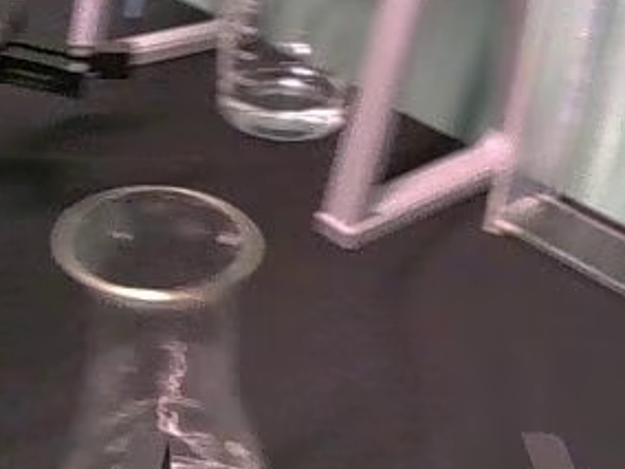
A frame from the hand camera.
Operator: depth from camera for the point at [496, 53]
Answer in millimeters. Don't use digits.
Robot: five hundred sixteen millimetres
Operator: Tell me the distance from the viewpoint to the point at [612, 271]. Answer in millimeters. Don't use digits.
Robot: four hundred sixty-four millimetres
Operator: Say how far the point at [62, 86] is from the point at [465, 419]. Answer in millimeters. Don't use digits.
Robot: two hundred thirty-four millimetres
Operator: Which is farther away in this picture, the point at [181, 210] or the point at [566, 29]?
Robot: the point at [566, 29]
Operator: The point at [384, 139] is less than 940 millimetres from camera, true? (yes/no)
Robot: yes
